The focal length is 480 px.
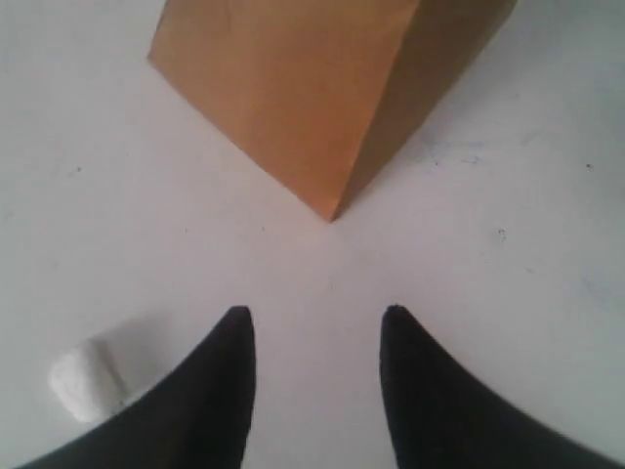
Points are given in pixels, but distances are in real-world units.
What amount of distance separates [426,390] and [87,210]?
0.697 feet

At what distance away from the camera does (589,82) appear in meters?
0.367

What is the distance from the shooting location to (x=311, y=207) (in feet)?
0.867

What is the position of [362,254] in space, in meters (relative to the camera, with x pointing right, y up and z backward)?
(0.028, -0.023, -0.265)

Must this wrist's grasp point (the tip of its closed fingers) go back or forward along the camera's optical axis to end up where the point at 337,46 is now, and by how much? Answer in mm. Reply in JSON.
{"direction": "forward", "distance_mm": 38}

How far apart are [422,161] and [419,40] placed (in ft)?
0.492

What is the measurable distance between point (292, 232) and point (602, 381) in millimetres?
183

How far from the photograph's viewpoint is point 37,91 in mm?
267

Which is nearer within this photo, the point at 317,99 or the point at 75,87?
the point at 317,99

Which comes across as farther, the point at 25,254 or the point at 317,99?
the point at 25,254

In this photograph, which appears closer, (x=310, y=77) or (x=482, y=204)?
(x=310, y=77)

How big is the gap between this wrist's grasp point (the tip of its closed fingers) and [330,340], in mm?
126

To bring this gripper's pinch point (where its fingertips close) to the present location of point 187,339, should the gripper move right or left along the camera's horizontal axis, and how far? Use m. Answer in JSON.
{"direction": "left", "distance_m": 0.060}

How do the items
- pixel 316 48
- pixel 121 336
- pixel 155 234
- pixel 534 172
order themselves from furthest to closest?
pixel 534 172
pixel 155 234
pixel 121 336
pixel 316 48

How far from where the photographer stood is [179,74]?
0.269 metres

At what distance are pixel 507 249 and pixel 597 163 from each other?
0.348 feet

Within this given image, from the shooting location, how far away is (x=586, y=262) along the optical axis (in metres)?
0.292

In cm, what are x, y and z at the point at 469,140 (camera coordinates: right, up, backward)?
(10.4, 4.8, -31.7)

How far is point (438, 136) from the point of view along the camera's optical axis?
1.028 ft

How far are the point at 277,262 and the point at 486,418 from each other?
18.7 centimetres

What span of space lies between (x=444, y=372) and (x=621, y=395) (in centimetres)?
23.4

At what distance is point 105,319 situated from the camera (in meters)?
0.224

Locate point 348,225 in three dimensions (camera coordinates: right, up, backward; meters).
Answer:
(0.021, -0.007, -0.271)

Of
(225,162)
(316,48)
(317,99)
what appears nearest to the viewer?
(316,48)

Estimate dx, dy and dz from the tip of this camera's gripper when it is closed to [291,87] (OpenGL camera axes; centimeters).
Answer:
(-0.9, 8.1, -6.9)

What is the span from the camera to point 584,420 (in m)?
0.247

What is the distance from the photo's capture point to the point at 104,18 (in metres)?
0.298
